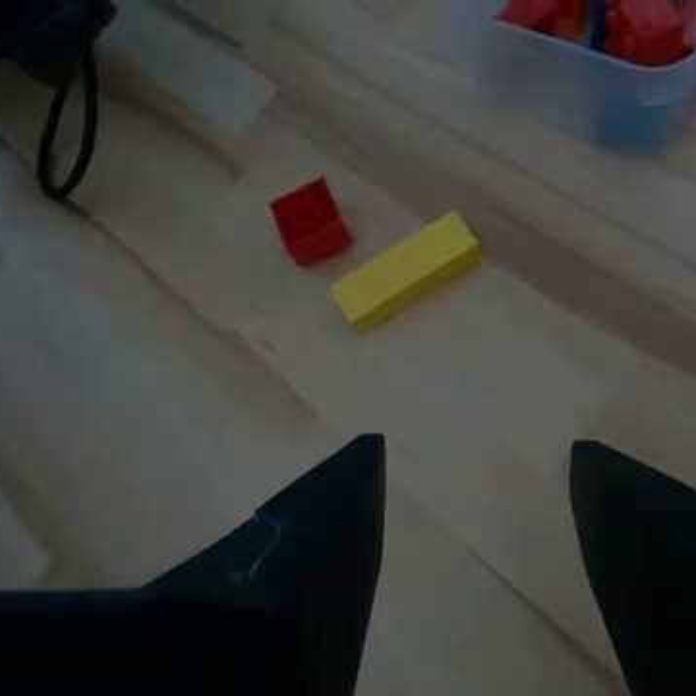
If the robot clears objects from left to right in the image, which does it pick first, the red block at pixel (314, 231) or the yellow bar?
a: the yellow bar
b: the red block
b
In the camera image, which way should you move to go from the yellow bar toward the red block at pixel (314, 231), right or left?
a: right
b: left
b
